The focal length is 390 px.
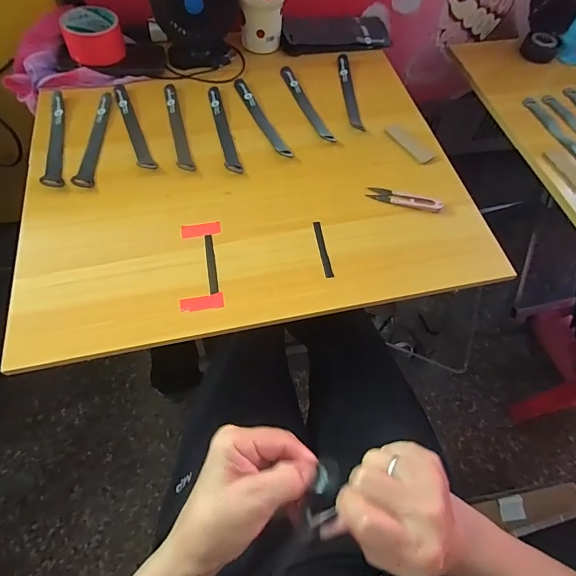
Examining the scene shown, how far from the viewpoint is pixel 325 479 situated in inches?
11.59

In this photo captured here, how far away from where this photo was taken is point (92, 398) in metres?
0.920

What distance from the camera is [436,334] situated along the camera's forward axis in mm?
1045

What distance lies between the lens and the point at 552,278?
1213mm

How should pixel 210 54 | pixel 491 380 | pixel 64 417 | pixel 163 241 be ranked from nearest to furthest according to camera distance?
1. pixel 163 241
2. pixel 210 54
3. pixel 64 417
4. pixel 491 380

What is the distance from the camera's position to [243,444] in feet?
0.935

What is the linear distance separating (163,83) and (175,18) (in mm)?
113

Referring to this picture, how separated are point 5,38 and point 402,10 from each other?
0.803 m

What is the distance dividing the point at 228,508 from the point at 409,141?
54.5 cm

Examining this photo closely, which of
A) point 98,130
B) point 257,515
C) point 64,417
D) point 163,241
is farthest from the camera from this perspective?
point 64,417

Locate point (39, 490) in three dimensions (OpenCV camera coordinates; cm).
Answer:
(-53.0, 42.9, 84.5)

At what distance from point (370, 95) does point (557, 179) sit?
33.8 cm

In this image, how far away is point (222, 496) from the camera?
10.42 inches

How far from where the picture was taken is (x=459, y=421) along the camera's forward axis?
3.142ft

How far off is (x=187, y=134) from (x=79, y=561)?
0.848 m

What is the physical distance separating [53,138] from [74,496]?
0.725 meters

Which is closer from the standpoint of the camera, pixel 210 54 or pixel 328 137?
pixel 328 137

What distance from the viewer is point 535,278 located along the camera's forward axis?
1.266 metres

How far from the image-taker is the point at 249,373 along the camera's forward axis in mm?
582

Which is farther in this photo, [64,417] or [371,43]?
[64,417]

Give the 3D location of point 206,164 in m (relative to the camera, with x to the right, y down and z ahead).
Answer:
(-0.116, -0.176, 0.545)

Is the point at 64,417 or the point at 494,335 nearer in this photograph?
the point at 64,417

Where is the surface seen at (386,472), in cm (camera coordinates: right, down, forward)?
(7.1, 13.2, 28.2)
